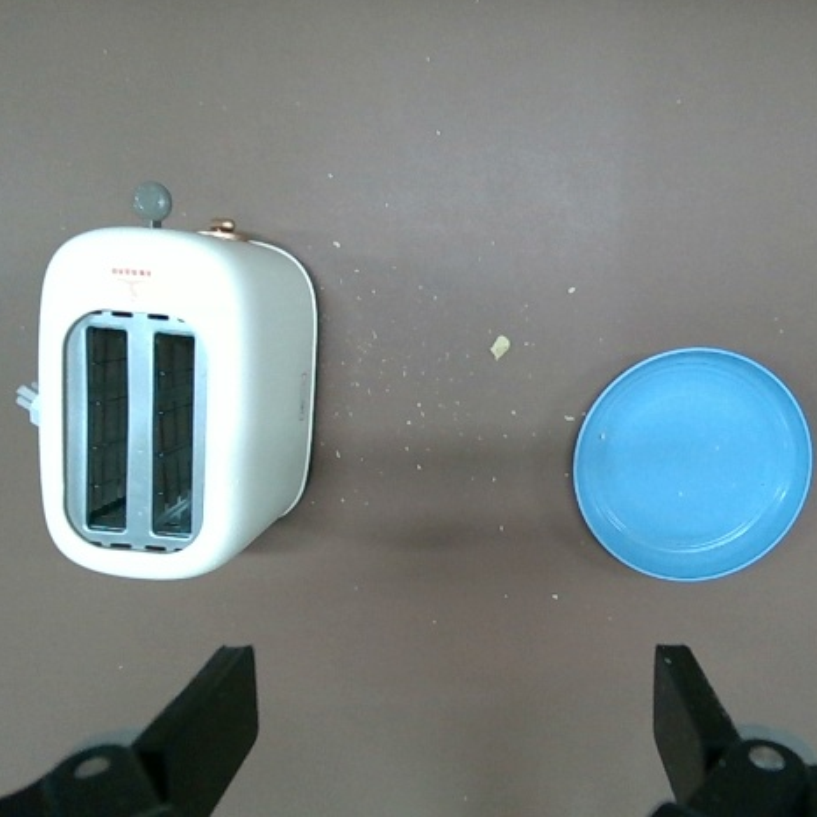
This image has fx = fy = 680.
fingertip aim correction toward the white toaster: left: 20.1 cm, up: 4.0 cm
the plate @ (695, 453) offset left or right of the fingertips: right: 17.4 cm
